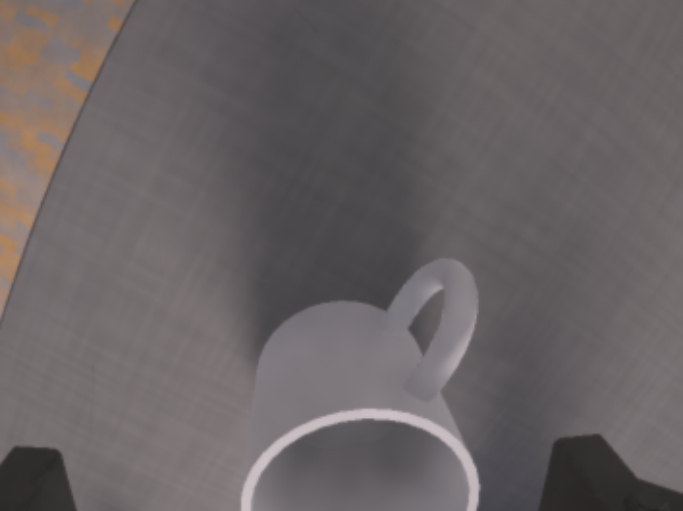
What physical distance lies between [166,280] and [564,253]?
0.537 feet

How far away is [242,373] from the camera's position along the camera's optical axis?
0.230m

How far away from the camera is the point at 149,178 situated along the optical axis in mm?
206

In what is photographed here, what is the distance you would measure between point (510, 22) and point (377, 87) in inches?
2.33

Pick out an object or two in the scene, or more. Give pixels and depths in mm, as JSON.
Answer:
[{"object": "mug", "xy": [361, 457], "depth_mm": 231}]

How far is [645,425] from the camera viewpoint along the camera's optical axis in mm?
256

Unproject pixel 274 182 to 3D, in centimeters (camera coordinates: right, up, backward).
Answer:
(-2.5, 2.8, -21.1)

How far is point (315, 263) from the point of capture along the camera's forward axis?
0.722 ft

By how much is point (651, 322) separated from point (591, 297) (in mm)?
39

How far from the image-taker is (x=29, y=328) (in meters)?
0.217

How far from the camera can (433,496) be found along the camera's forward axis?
0.601 feet

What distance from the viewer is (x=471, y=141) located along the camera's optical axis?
0.212m

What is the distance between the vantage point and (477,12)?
19.9 cm

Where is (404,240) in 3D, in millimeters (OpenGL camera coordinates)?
(24, 6, -221)
